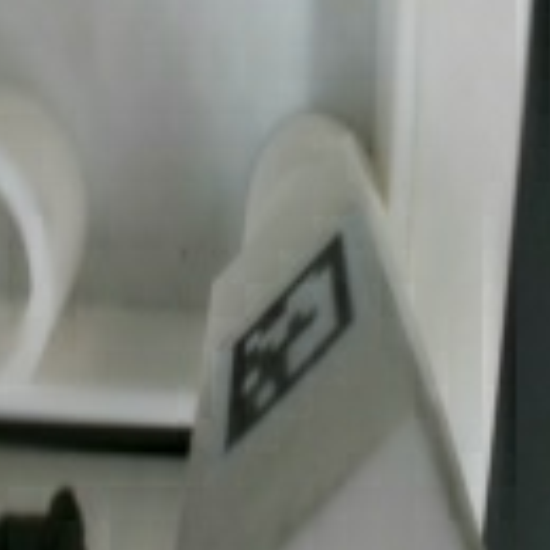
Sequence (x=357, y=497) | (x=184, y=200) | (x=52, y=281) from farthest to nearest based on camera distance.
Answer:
1. (x=184, y=200)
2. (x=52, y=281)
3. (x=357, y=497)

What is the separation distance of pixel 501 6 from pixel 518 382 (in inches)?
2.66

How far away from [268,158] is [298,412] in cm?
7.2

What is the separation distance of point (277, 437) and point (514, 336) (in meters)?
0.10

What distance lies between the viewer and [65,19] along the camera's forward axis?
0.15 m

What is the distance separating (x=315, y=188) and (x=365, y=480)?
0.200ft

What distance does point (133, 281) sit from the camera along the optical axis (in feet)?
0.53

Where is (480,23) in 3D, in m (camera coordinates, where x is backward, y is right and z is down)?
(-0.123, 0.039, -0.027)

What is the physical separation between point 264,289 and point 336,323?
0.083ft

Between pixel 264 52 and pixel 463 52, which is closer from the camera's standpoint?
pixel 463 52

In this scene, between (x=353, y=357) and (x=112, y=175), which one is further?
(x=112, y=175)

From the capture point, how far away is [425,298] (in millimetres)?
133

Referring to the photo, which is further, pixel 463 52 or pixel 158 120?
pixel 158 120

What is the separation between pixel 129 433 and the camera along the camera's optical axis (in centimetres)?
16.9

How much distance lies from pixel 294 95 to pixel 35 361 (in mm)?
63

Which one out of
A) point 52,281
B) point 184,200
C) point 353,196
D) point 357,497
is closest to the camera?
point 357,497

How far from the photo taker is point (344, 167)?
0.13 meters

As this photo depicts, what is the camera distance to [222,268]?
160mm

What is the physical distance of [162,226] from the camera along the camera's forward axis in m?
0.16

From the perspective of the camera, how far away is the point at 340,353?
3.37 inches

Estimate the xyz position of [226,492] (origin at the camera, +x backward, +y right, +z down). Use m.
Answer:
(-0.086, -0.006, 0.015)

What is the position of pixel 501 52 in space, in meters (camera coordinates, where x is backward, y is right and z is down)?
(-0.123, 0.043, -0.024)

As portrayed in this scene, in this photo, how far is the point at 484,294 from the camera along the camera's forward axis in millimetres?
133
